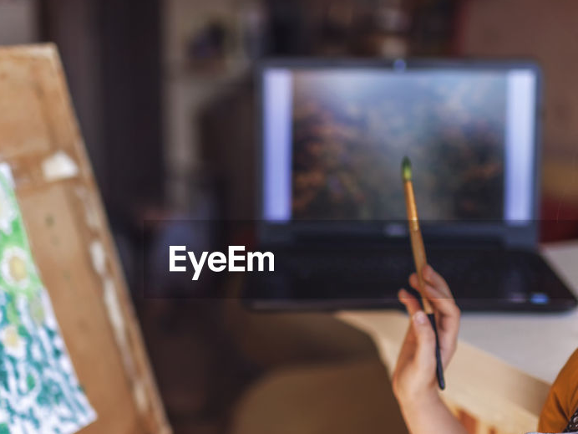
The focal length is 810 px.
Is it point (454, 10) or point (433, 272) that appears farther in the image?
point (454, 10)

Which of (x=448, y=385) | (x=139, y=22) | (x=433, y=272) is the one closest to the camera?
(x=433, y=272)

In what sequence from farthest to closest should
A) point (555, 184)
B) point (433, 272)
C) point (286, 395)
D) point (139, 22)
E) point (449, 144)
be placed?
point (139, 22)
point (555, 184)
point (286, 395)
point (449, 144)
point (433, 272)

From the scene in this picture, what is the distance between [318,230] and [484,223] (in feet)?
0.82

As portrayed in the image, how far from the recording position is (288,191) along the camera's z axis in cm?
123

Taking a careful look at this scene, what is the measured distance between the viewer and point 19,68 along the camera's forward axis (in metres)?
0.91

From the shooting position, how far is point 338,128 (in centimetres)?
126

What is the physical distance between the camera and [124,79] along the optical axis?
408 centimetres

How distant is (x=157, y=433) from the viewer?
973 mm

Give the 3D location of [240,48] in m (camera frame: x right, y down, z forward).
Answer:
(-0.25, -0.87, 4.22)

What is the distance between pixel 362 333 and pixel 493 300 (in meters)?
1.19

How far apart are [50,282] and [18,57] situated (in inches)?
10.0

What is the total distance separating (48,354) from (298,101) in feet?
1.88

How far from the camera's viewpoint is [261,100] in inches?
48.8

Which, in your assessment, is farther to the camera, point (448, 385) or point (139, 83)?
point (139, 83)

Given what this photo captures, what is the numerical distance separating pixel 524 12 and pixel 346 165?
1.62 metres

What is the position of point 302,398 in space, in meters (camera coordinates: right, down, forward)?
(0.03, 0.36, 1.60)

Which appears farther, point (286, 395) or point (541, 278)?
point (286, 395)

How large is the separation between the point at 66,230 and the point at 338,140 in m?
0.48

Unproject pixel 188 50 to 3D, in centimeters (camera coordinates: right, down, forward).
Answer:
(-52, -85, 419)

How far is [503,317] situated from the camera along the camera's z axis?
0.92 meters

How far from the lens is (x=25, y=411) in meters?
0.81

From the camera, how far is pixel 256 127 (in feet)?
4.11
